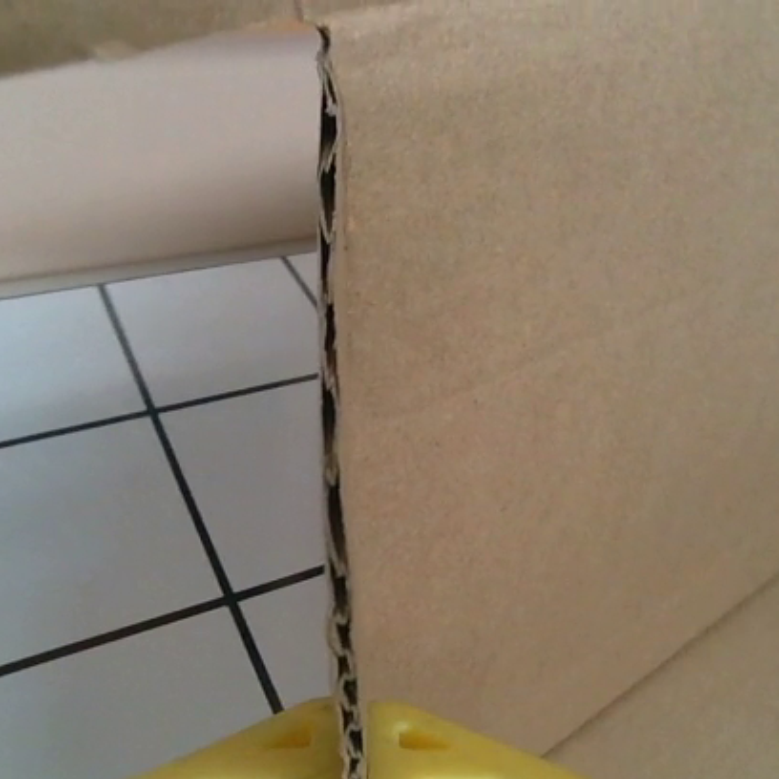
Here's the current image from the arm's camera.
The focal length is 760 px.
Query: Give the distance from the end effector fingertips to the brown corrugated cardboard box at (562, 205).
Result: 71 mm.
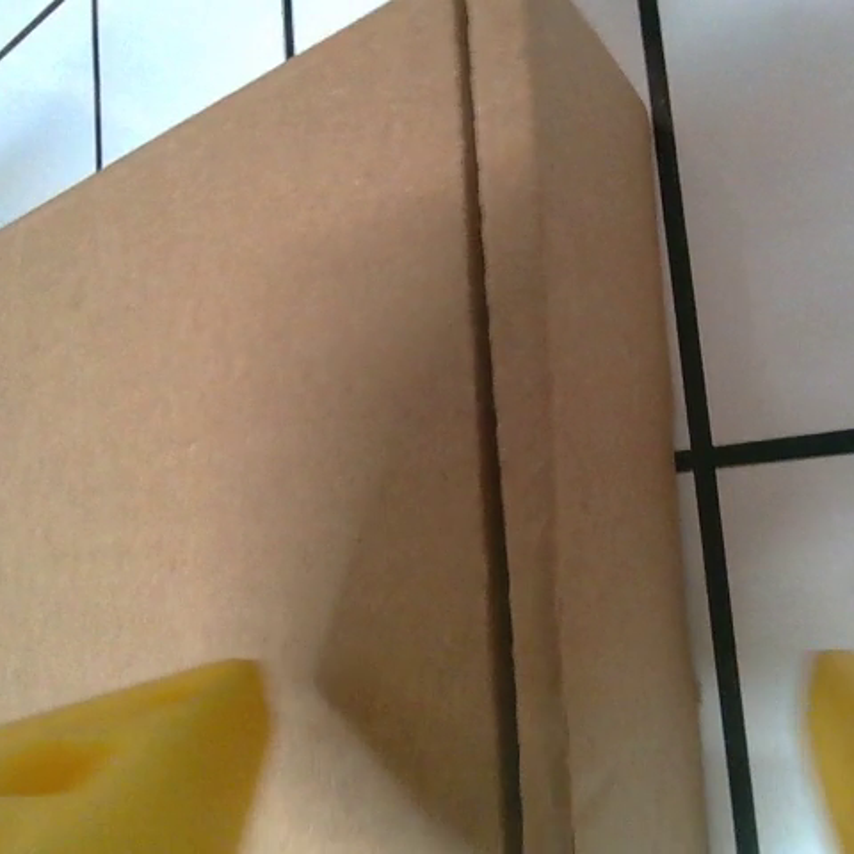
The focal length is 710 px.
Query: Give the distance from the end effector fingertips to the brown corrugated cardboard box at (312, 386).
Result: 53 mm.
